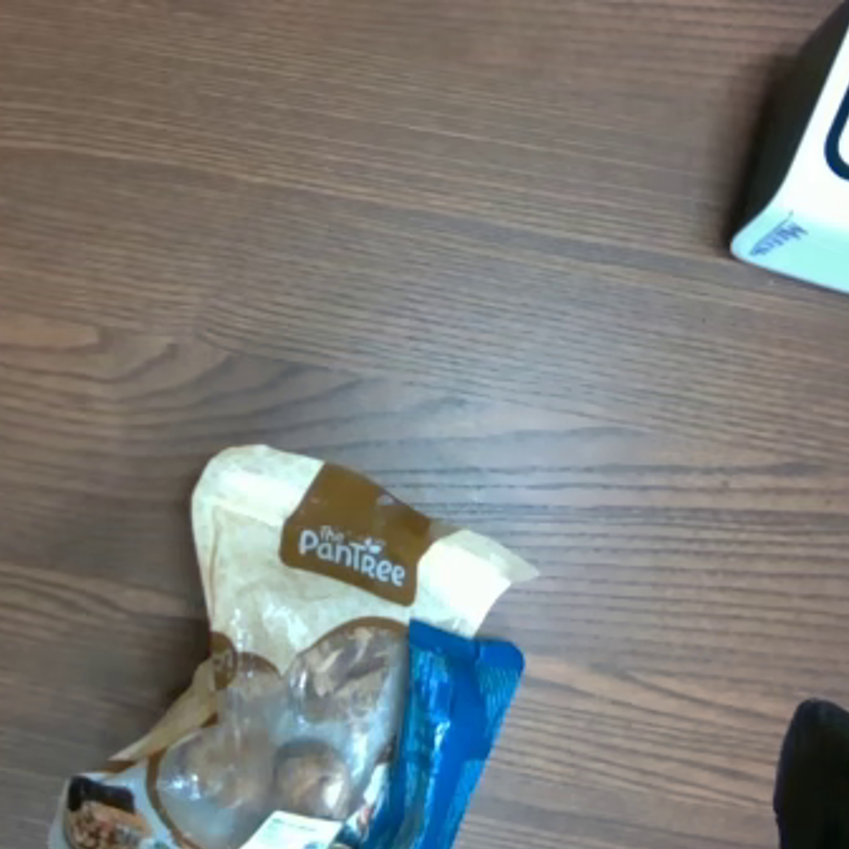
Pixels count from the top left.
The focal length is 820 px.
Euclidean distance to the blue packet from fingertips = 296 mm
